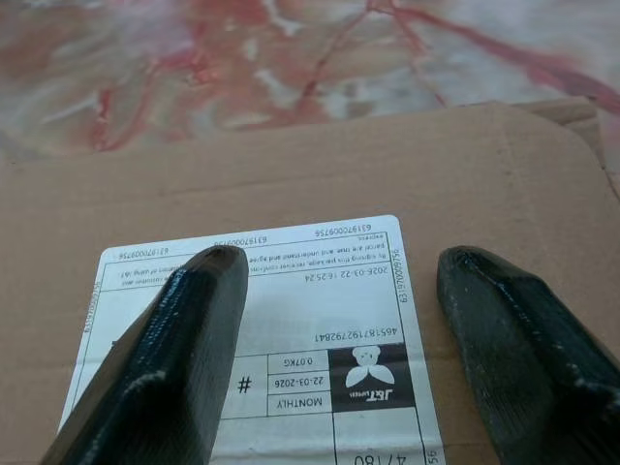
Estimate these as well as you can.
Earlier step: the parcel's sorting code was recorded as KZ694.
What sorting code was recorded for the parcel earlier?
KZ694
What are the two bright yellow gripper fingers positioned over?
The gripper fingers are black, not yellow, and they are over a piece of brown cardboard with a printed label.
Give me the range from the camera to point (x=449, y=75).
Roughly 18.1 cm from the viewpoint.
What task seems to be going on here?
The gripper seems to be moving in to handle or pick up a parcel.
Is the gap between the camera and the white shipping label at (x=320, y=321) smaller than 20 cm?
yep
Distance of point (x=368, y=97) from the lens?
Point (x=368, y=97) sits about 18.0 cm away.
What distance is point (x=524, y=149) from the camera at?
The camera is 14.6 cm from point (x=524, y=149).
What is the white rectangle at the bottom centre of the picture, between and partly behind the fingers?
A J&T shipping label
